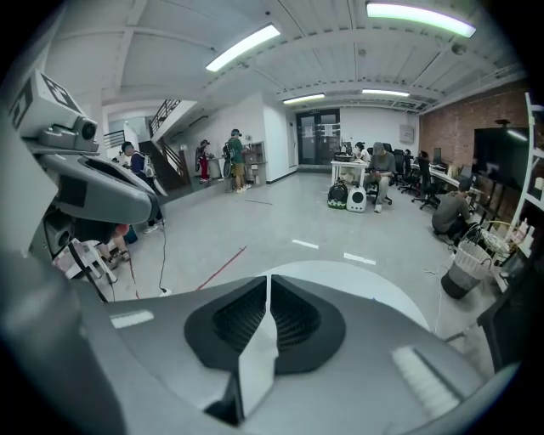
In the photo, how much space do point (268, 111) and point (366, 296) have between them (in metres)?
4.123

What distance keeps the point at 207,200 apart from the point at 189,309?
3.291 meters

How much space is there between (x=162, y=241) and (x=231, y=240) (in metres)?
1.125

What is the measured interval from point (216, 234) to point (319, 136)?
16.123 feet

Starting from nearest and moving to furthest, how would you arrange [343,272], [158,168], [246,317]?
[246,317], [343,272], [158,168]

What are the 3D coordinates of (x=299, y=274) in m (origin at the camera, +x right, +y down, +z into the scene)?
(0.082, 0.173, 0.341)

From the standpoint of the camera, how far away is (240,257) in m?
1.241

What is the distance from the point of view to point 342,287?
0.920 ft

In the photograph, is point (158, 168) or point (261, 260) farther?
point (158, 168)

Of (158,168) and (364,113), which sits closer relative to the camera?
(364,113)

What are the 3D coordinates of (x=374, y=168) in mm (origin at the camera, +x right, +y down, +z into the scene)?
(1806, -792, 1817)

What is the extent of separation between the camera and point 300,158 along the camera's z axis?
16.285 ft

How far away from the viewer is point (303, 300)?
6.9 centimetres

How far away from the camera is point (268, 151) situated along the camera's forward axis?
3.340 metres

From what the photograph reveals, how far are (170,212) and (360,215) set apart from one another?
12.117 ft

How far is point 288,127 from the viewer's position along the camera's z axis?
3959 millimetres

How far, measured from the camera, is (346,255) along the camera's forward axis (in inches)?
43.90

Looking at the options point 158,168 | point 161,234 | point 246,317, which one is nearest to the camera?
point 246,317

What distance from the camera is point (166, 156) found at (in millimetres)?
4168

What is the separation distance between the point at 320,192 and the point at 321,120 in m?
3.379

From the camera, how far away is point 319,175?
4245 millimetres

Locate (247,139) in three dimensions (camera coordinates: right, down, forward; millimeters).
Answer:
(-673, -2167, 3413)

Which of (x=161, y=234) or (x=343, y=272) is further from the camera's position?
(x=161, y=234)
